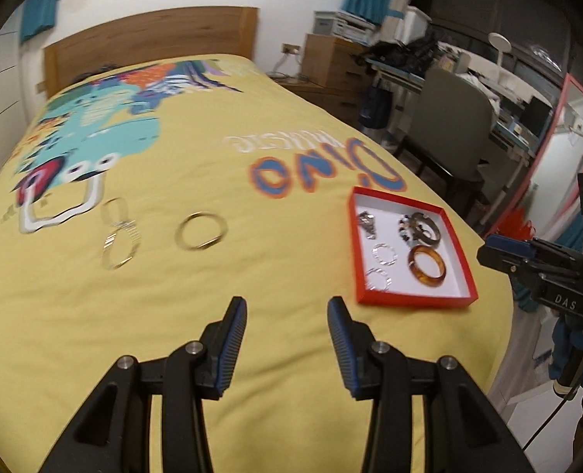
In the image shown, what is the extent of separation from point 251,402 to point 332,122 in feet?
2.50

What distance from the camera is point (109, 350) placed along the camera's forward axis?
186 mm

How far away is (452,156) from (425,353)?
3.195ft

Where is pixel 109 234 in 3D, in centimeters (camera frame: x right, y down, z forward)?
(-27.3, -0.4, 28.3)

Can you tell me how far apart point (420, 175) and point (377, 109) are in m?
0.59

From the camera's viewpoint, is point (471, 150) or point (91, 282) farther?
point (471, 150)

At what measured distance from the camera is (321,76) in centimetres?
149.7

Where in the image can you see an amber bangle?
(426, 272)

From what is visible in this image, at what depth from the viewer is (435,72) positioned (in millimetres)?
736

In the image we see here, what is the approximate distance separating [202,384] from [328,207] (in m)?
0.37

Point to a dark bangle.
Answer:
(426, 229)

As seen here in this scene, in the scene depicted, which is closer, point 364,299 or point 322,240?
point 364,299

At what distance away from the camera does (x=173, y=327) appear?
0.23 m

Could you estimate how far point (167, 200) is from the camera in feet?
1.13

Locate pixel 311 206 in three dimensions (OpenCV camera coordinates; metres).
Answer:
(0.033, -0.049, 0.395)

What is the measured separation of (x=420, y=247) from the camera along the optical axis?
1.188 ft

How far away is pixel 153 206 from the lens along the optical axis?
0.33 m

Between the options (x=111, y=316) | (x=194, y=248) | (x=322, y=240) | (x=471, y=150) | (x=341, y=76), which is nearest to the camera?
(x=111, y=316)

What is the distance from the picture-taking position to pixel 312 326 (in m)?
0.26

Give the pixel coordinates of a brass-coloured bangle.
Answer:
(202, 230)
